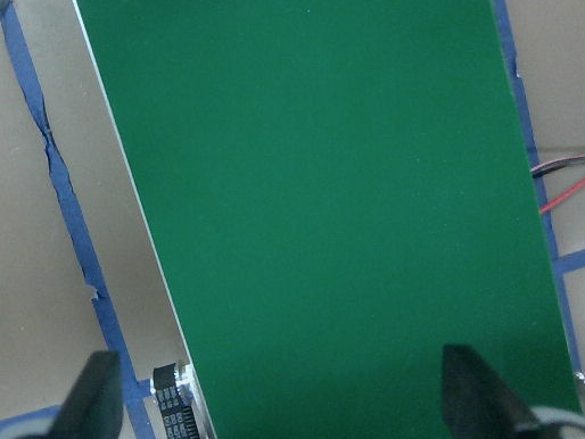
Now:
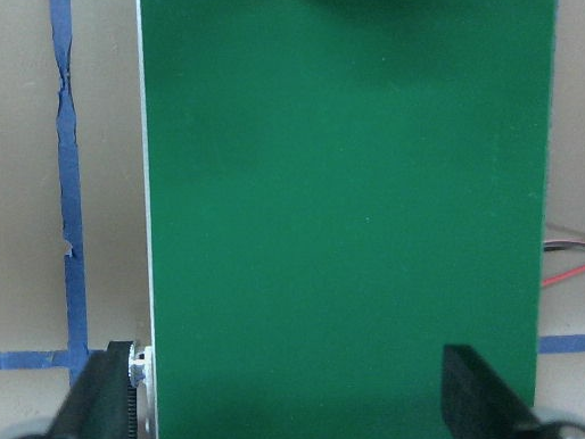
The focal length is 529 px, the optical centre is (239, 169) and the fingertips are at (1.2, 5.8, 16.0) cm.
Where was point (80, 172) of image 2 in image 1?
[85, 218]
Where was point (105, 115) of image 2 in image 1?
[93, 159]
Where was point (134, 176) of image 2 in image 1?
[135, 208]
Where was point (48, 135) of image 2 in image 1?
[46, 192]
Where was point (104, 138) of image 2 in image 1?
[98, 180]
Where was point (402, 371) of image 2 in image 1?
[424, 326]
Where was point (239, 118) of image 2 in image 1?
[209, 128]
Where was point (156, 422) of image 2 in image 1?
[214, 432]
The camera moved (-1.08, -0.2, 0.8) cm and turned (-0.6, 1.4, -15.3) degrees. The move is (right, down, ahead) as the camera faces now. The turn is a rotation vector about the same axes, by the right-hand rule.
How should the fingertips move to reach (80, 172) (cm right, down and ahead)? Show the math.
In image 1: (85, 218)
Lens distortion: small
Corrected for the turn = (85, 218) rotated by (0.6, -1.4, 15.3) degrees = (64, 168)
Shift in x = 64 - 80 = -16 px
Pixels from centre = 64 - 239 = -175 px
Depth = (focal length * move right - pixels from centre * move ahead) / shift = (529 * (-1.08) - (-175) * 0.8) / (-16) = (-571.32 - (-140)) / (-16) = -431.32 / (-16) = 27.0 cm
Right of the camera = (x - centre x) * depth / focal length = (80 - 239) * 27.0 / 529 = -8.1 cm
Down from the camera = (y - centre y) * depth / focal length = (172 - 169) * 27.0 / 529 = 0.2 cm
From the fingertips = (right, down, depth) - fingertips = (-8.1, 0.2, 27.0) - (1.2, 5.8, 16.0) = (-9.3, -5.6, 11.0) cm
Between the fingers? no
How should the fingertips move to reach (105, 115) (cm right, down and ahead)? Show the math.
In image 1: (93, 159)
Lens distortion: small
Corrected for the turn = (93, 159) rotated by (0.6, -1.4, 15.3) degrees = (88, 113)
Shift in x = 88 - 105 = -17 px
Pixels from centre = 88 - 239 = -151 px
Depth = (focal length * move right - pixels from centre * move ahead) / shift = (529 * (-1.08) - (-151) * 0.8) / (-17) = (-571.32 - (-120.8)) / (-17) = -450.52 / (-17) = 26.5 cm
Right of the camera = (x - centre x) * depth / focal length = (105 - 239) * 26.5 / 529 = -6.7 cm
Down from the camera = (y - centre y) * depth / focal length = (115 - 169) * 26.5 / 529 = -2.7 cm
From the fingertips = (right, down, depth) - fingertips = (-6.7, -2.7, 26.5) - (1.2, 5.8, 16.0) = (-7.9, -8.5, 10.5) cm
Between the fingers? no
